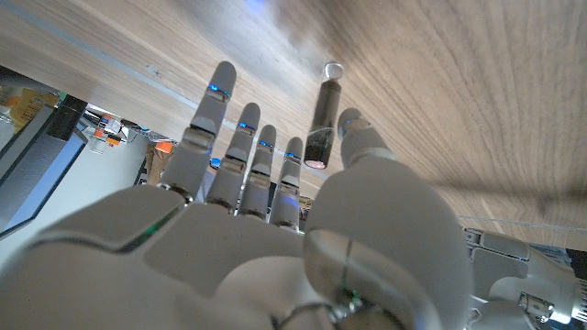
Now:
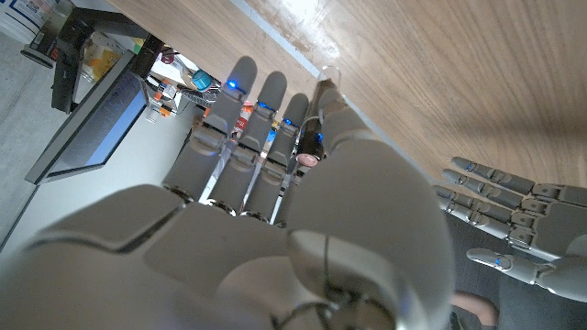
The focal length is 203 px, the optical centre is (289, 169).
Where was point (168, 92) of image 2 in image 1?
[111, 127]
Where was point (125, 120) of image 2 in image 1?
[56, 167]
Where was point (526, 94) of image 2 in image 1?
[430, 164]
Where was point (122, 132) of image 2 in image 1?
[55, 179]
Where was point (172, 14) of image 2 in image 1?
[87, 83]
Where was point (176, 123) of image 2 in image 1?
[128, 151]
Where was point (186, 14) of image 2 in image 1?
[103, 85]
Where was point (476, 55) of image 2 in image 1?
[382, 138]
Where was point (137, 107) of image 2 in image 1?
[71, 150]
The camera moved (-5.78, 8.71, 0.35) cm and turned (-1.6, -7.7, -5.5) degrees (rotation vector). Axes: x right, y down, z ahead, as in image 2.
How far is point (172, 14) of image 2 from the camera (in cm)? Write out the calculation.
Same point in image 1: (87, 83)
Lens distortion: small, but non-square pixels can throw off triangulation
Depth: about 35.6 cm
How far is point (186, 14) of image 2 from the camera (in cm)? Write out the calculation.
Same point in image 1: (103, 85)
Lens distortion: small, but non-square pixels can throw off triangulation
Depth: about 34.3 cm
